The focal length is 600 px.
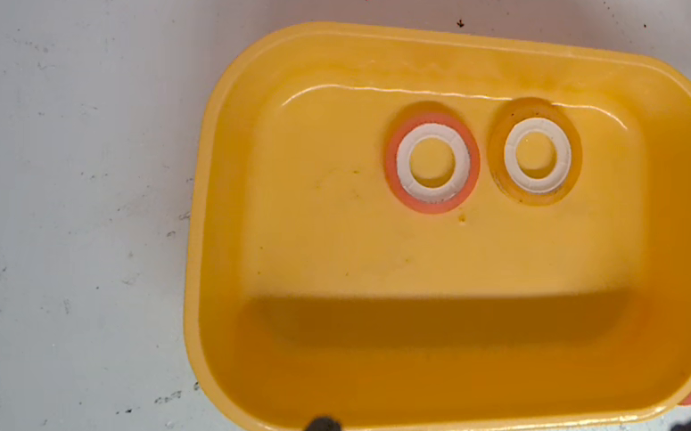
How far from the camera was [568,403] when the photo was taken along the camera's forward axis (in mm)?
281

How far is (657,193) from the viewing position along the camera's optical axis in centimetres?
32.1

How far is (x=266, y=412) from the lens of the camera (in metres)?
0.282

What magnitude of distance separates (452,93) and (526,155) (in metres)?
0.054

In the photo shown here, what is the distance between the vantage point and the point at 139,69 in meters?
0.328

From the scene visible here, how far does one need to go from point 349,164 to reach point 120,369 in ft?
0.453

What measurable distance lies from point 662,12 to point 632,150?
85 millimetres

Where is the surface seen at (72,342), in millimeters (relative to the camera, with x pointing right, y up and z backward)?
(-120, -52, -334)

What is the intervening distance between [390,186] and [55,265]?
0.521 feet

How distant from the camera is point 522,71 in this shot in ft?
0.959

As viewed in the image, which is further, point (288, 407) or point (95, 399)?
point (95, 399)

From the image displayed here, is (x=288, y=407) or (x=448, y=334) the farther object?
(x=448, y=334)

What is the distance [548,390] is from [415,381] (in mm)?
67

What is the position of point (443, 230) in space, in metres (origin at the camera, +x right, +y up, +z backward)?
(0.055, -0.008, -0.332)

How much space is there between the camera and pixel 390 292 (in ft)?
1.093

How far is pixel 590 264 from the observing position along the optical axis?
13.07 inches

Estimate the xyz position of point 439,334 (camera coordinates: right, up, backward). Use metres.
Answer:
(0.053, -0.060, -0.334)

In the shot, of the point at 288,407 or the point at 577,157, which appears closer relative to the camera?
the point at 288,407

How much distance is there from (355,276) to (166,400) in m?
0.102

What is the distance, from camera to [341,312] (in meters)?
0.334

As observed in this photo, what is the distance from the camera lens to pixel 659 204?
322 mm
